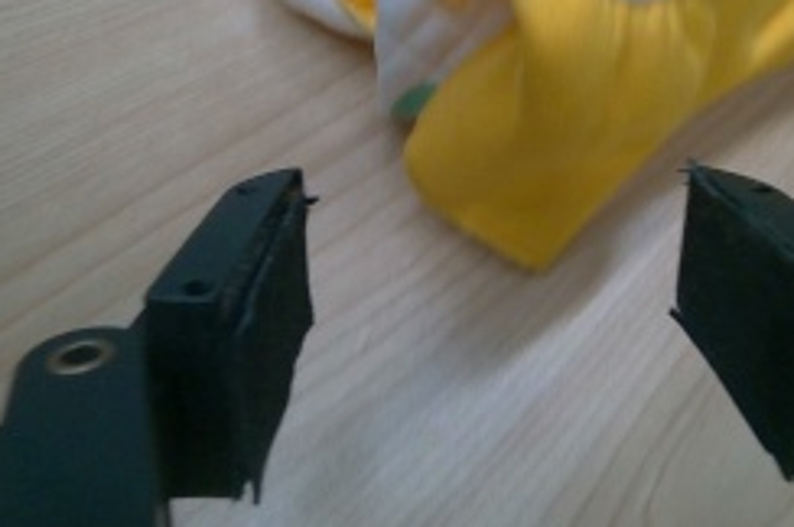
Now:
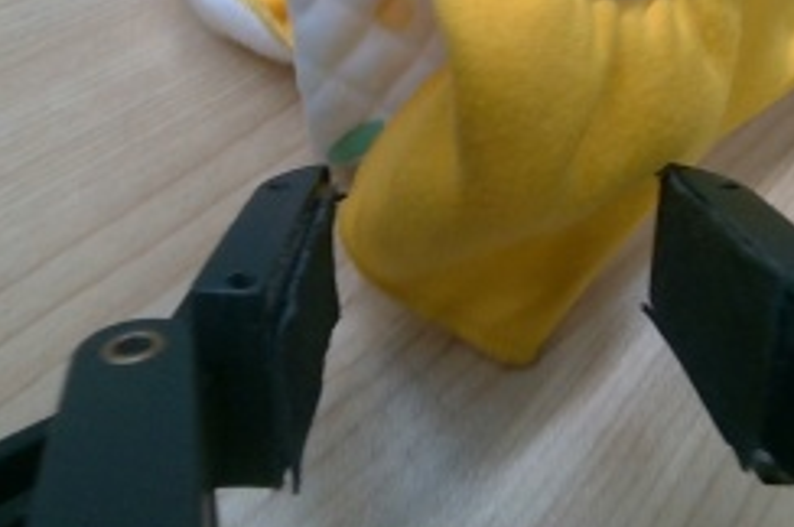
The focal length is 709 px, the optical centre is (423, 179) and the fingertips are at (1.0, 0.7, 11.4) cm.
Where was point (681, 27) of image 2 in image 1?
[672, 23]
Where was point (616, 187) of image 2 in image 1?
[621, 137]
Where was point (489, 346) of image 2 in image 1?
[516, 257]
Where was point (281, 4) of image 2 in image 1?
out of view
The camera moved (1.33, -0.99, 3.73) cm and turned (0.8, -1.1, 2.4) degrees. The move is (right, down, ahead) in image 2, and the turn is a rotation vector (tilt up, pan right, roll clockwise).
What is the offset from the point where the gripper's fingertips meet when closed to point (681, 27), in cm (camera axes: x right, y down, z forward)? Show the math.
Same point in image 1: (672, 23)
Lens distortion: small
With the camera's turn undone = (672, 23) rotated by (-0.8, 1.1, -2.4) degrees = (680, 22)
Shift in y = 22 − 27 = -5 px, too small to triangulate
Estimated depth ≈ 8.5 cm
Right of the camera = (x − centre x) × depth ÷ focal length = (681 − 423) × 8.5 ÷ 709 = 3.1 cm
Down from the camera = (y − centre y) × depth ÷ focal length = (27 − 179) × 8.5 ÷ 709 = -1.8 cm
Offset = (right, down, depth) − fingertips = (3.1, -1.8, 8.5) − (1.0, 0.7, 11.4) = (2.1, -2.5, -2.9) cm
Is that point where the fingertips would close? no
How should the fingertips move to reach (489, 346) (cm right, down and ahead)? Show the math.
Same point in image 1: (516, 257)
Lens distortion: small
With the camera's turn undone = (516, 257) rotated by (-0.8, 1.1, -2.4) degrees = (533, 263)
Shift in y = 263 − 346 = -83 px
Pixels from centre = 263 − 179 = 84 px
Depth = (focal length × move down − pixels from centre × move ahead) ÷ shift = (709 × (-0.99) − 84 × 3.73) ÷ (-83) = (-701.91 − 313.32) ÷ (-83) = -1015.23 ÷ (-83) = 12.2 cm
Right of the camera = (x − centre x) × depth ÷ focal length = (489 − 423) × 12.2 ÷ 709 = 1.1 cm
Down from the camera = (y − centre y) × depth ÷ focal length = (346 − 179) × 12.2 ÷ 709 = 2.9 cm
Offset = (right, down, depth) − fingertips = (1.1, 2.9, 12.2) − (1.0, 0.7, 11.4) = (0.1, 2.2, 0.8) cm
Is that point where the fingertips would close? no
